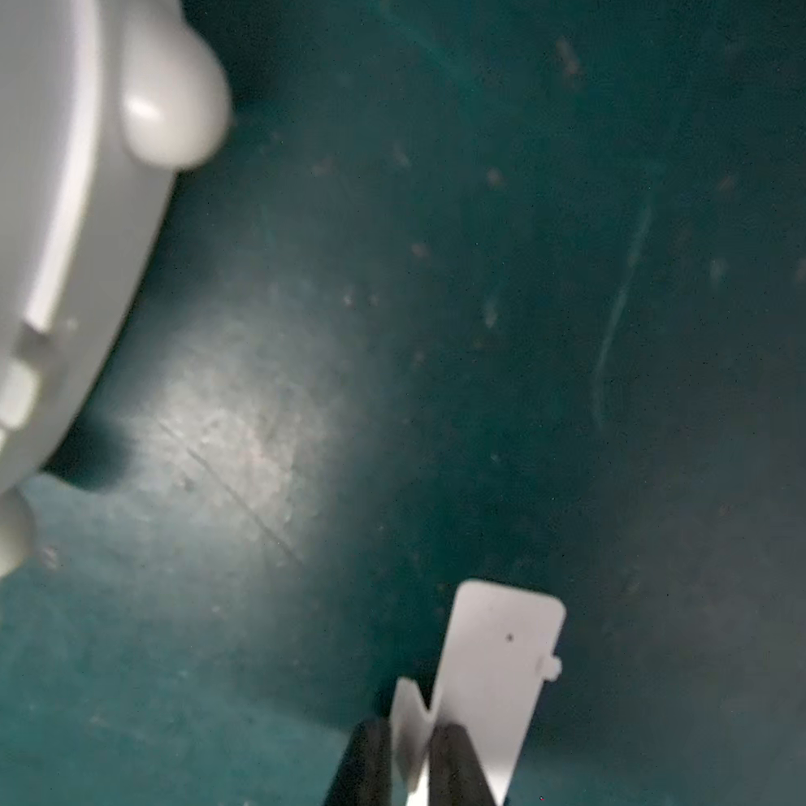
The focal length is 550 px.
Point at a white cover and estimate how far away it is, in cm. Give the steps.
Location: (500, 678)
Edges: (395, 688), (524, 735)
Apparent span = √((524 - 395)² + (735 - 688)²) = 137 px
Physical span ≈ 2.4 cm
Depth = focal length × physical span / apparent span = 550 × 2.4 / 137 = 9.6 cm
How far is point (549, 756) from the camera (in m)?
0.099
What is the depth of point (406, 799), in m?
0.103
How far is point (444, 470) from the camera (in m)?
0.083
